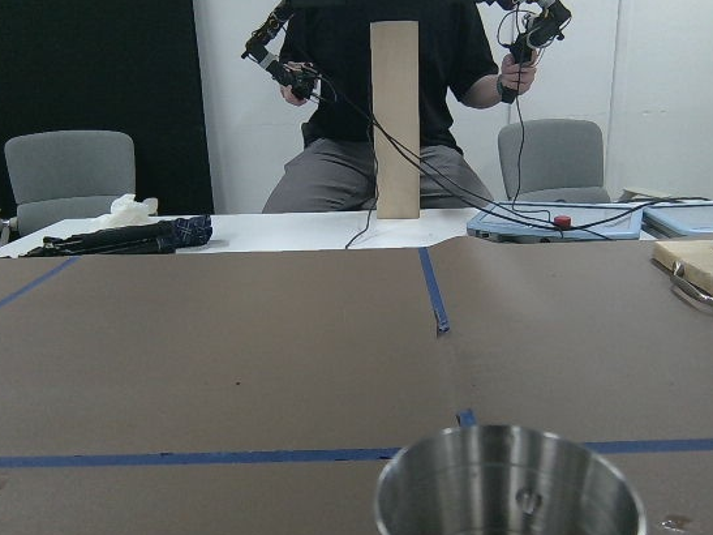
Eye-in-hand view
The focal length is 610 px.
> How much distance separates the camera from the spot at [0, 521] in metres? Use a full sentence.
Looking through the camera, the spot at [0, 521] is about 0.29 metres away.
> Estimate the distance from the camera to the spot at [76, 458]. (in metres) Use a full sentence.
In camera coordinates, the spot at [76, 458] has a depth of 0.33 metres.
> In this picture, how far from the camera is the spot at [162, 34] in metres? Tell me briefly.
The depth at the spot at [162, 34] is 2.29 metres.
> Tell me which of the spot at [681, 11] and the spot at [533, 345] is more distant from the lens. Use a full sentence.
From the camera's viewpoint, the farther of the spot at [681, 11] and the spot at [533, 345] is the spot at [681, 11].
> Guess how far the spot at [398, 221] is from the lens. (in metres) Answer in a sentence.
The distance from the camera to the spot at [398, 221] comes out to 1.29 metres.
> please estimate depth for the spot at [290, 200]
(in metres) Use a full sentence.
Along the camera's viewing axis, the spot at [290, 200] is 1.48 metres out.
